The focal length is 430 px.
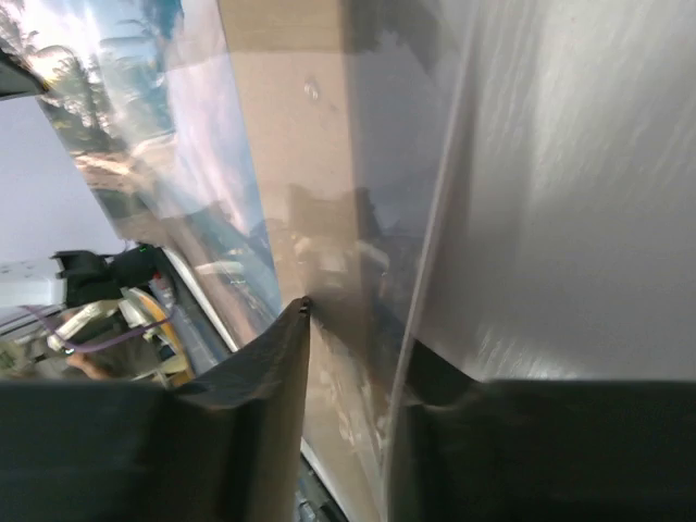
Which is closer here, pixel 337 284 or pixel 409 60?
pixel 409 60

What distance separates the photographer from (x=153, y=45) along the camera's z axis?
215 millimetres

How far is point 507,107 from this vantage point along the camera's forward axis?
0.08 metres

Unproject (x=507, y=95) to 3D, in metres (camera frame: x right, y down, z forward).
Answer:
(0.028, -0.029, 0.075)

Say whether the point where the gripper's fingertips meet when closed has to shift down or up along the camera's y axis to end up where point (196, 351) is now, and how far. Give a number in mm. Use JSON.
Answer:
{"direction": "down", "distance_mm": 159}

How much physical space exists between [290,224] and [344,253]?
25mm

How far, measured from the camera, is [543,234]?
0.266ft

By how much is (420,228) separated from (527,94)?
1.66 inches

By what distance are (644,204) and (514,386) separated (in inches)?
1.90

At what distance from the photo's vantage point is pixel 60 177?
86.3 cm

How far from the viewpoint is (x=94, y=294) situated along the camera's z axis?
2.164ft

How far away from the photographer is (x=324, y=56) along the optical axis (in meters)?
0.10

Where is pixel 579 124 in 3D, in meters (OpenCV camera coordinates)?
(0.036, -0.022, 0.067)

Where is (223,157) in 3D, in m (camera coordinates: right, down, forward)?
(-0.058, -0.047, 0.195)

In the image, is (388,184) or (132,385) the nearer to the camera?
(132,385)

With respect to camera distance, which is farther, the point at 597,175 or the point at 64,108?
the point at 64,108

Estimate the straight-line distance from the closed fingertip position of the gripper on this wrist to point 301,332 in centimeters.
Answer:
3.4

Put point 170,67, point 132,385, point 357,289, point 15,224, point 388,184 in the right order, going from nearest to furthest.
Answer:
point 132,385, point 388,184, point 357,289, point 170,67, point 15,224

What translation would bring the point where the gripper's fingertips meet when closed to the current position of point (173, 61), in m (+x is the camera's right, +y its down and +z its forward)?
(-0.081, -0.113, 0.052)

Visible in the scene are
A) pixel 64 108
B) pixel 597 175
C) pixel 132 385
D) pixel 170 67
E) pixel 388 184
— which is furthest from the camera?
pixel 64 108

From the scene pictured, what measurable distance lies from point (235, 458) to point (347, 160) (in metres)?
0.08

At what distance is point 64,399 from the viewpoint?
0.03m

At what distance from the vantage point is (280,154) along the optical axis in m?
0.13

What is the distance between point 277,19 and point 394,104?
40mm

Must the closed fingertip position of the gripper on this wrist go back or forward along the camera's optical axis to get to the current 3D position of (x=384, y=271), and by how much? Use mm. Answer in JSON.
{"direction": "back", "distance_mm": 28}

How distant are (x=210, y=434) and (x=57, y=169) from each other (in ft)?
3.32

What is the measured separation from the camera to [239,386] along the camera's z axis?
76 mm
